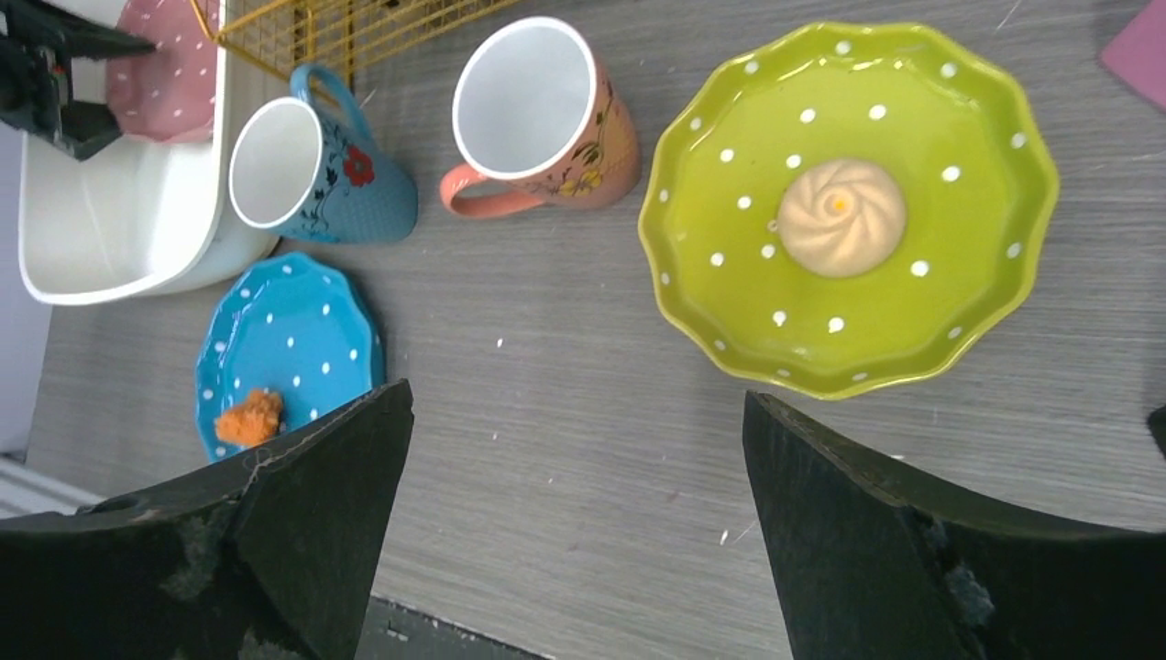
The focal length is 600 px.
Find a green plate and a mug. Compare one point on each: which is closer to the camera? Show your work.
Green plate: pixel (872, 92), depth ≈ 31.0 cm
Mug: pixel (545, 134), depth ≈ 34.2 cm
Compare the depths: 31.0 < 34.2
Closer to the camera: green plate
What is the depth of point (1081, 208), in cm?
27.6
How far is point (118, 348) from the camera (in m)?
0.59
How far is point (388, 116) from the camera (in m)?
0.47
